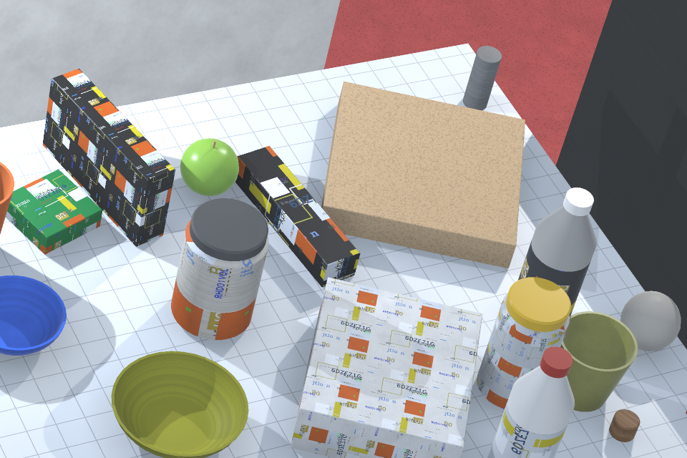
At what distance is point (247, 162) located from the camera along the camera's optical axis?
8.889 feet

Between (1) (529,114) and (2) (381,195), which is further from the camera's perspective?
(1) (529,114)

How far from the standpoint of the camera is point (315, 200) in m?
2.740

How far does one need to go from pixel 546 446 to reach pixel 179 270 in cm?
43.1

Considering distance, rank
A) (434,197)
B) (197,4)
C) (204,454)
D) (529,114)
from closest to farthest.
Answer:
1. (204,454)
2. (434,197)
3. (197,4)
4. (529,114)

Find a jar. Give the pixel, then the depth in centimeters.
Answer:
(220, 269), 247.5 centimeters

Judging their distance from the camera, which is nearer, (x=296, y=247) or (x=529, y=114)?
(x=296, y=247)

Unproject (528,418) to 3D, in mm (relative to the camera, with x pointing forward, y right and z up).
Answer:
(2380, 184, -188)

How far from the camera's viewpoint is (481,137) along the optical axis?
281.2cm

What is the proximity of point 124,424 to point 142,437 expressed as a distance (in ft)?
0.079

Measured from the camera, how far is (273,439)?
247.6 cm

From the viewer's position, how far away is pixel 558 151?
4308 mm

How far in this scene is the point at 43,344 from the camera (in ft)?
8.090

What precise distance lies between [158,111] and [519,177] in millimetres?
427

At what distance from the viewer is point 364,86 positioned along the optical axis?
283.8 centimetres

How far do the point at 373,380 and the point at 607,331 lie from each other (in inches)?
11.06

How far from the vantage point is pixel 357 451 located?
8.070 ft

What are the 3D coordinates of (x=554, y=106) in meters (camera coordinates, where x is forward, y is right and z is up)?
(4.395, 0.387, 0.225)
